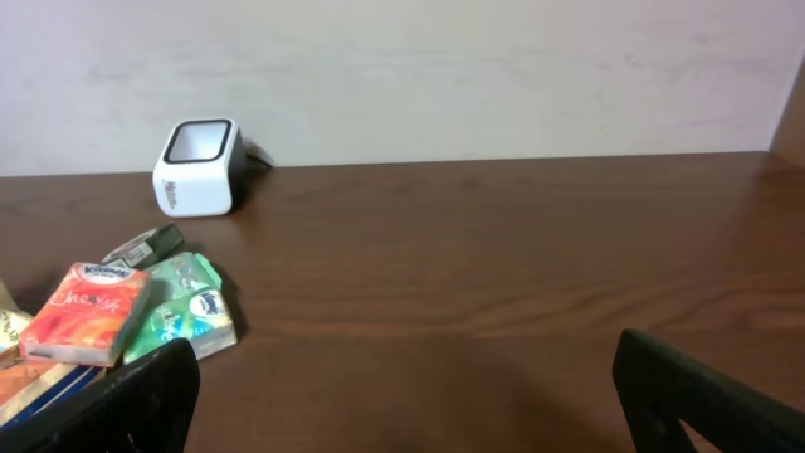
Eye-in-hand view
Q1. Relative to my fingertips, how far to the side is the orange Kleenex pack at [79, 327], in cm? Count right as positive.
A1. -20.8

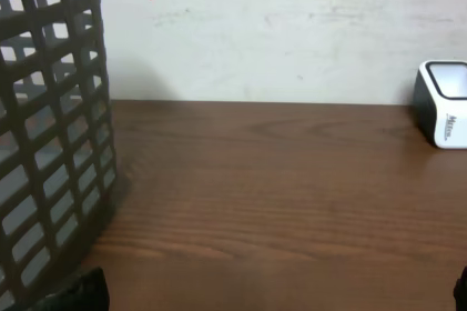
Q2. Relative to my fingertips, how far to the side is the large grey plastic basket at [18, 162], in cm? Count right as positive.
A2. -14.8

